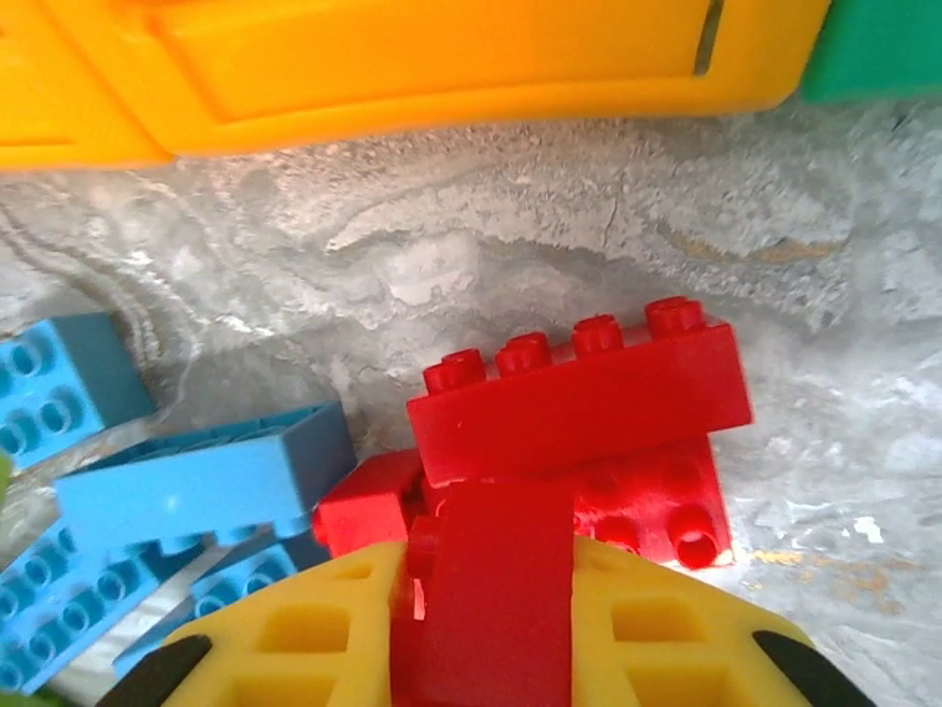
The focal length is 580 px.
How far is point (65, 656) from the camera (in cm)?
15.9
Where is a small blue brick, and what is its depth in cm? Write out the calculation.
Location: (69, 383)
Endpoints: (34, 327), (82, 440)
Span in the image = sqrt((82 - 34)^2 + (440 - 327)^2) = 123 px
Real span: about 3.1 cm
Distance from the camera = focal length * real span / span in the image = 580 * 3.1 / 123 = 14.6 cm
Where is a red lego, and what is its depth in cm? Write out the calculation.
Location: (613, 394)
Endpoints: (416, 436), (738, 354)
Span in the image = sqrt((738 - 416)^2 + (436 - 354)^2) = 332 px
Real span: about 6.3 cm
Distance from the camera = focal length * real span / span in the image = 580 * 6.3 / 332 = 11.0 cm
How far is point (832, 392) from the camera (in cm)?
12.9
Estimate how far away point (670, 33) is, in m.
0.089
